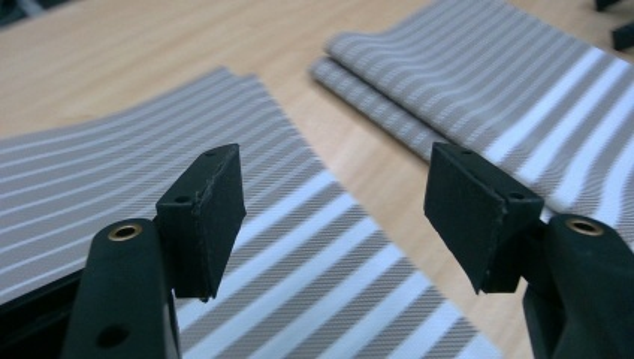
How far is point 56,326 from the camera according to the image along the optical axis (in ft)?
0.20

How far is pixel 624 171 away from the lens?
0.23 meters

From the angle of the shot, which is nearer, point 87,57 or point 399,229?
point 399,229

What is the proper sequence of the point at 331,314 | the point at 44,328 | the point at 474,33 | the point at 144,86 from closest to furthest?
the point at 44,328, the point at 331,314, the point at 144,86, the point at 474,33

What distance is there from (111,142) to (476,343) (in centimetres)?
28.6

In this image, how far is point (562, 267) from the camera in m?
0.06

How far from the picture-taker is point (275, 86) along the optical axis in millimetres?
288

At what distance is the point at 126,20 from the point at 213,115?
182 mm

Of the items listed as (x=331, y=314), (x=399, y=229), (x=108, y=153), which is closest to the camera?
(x=331, y=314)

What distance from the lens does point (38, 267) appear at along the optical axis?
0.20 metres

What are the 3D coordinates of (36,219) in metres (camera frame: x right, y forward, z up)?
(-0.189, 0.217, -0.027)

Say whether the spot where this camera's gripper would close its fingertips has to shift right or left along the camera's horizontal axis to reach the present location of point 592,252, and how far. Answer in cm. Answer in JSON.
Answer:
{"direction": "right", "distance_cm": 4.8}

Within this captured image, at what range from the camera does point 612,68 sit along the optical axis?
11.84 inches

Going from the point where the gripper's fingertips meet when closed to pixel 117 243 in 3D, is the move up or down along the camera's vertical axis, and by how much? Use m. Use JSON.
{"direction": "down", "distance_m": 0.018}

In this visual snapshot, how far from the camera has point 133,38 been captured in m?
0.33

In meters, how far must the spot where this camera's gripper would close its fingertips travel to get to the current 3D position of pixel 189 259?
0.05

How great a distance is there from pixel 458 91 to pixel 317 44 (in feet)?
0.47

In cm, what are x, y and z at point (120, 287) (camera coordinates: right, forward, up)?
(-3.4, 5.6, -1.9)

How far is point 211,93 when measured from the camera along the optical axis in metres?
0.28

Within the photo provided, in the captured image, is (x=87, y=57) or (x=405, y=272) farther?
(x=87, y=57)

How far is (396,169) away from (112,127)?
0.23 meters

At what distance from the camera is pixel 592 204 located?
194 millimetres

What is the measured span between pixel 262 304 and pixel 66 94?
0.839 feet

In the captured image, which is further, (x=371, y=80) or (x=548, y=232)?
(x=371, y=80)

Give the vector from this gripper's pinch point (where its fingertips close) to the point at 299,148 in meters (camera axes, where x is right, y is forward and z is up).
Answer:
(-0.018, 0.142, 0.019)

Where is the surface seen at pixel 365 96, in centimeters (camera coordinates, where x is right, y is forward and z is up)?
(3.9, 26.2, 6.7)

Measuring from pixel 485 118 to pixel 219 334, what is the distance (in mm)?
224
